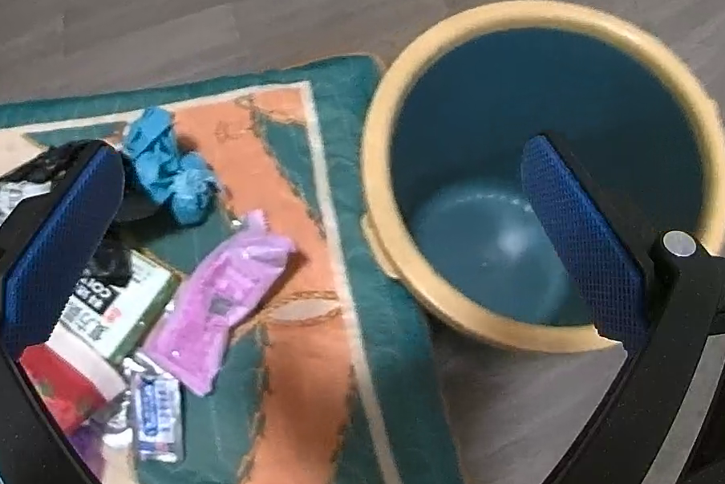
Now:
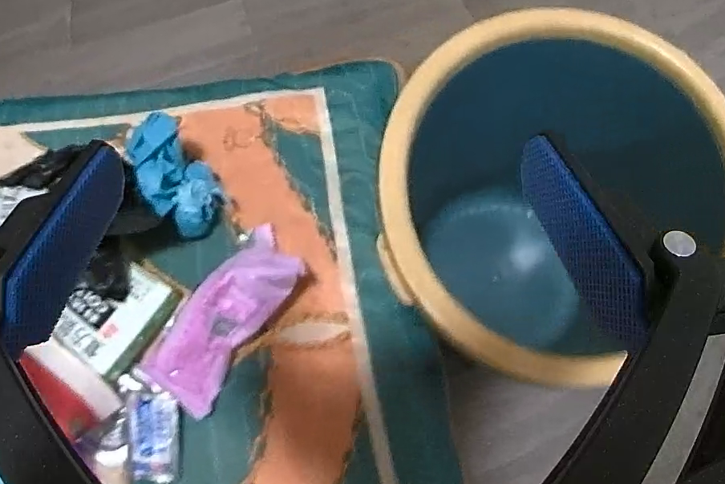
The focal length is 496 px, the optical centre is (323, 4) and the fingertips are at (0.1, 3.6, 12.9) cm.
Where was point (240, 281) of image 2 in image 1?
[235, 261]
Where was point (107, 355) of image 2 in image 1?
[111, 339]
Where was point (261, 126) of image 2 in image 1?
[250, 118]
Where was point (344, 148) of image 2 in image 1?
[329, 137]
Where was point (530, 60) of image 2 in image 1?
[507, 50]
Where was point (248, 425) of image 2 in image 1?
[246, 403]
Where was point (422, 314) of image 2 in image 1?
[408, 288]
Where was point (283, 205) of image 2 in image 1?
[274, 192]
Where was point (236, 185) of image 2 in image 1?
[229, 175]
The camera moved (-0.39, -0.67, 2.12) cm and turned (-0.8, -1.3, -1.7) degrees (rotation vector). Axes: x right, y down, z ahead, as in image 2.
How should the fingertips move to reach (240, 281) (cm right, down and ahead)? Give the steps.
In image 1: (235, 261)
Lens distortion: too large to triangulate
Depth ≈ 22.4 cm
Right of the camera ≈ -4.3 cm
Down from the camera ≈ 14.3 cm
Offset = (right, down, depth) - fingertips = (-4.3, 14.3, 22.4) - (0.1, 3.6, 12.9) = (-4.4, 10.7, 9.5) cm
Between the fingers? no
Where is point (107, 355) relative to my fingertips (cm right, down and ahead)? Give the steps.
In image 1: (111, 339)
Lens distortion: too large to triangulate
Depth ≈ 20.3 cm
Right of the camera ≈ -11.9 cm
Down from the camera ≈ 19.4 cm
Offset = (right, down, depth) - fingertips = (-11.9, 19.4, 20.3) - (0.1, 3.6, 12.9) = (-12.0, 15.8, 7.4) cm
Between the fingers? no
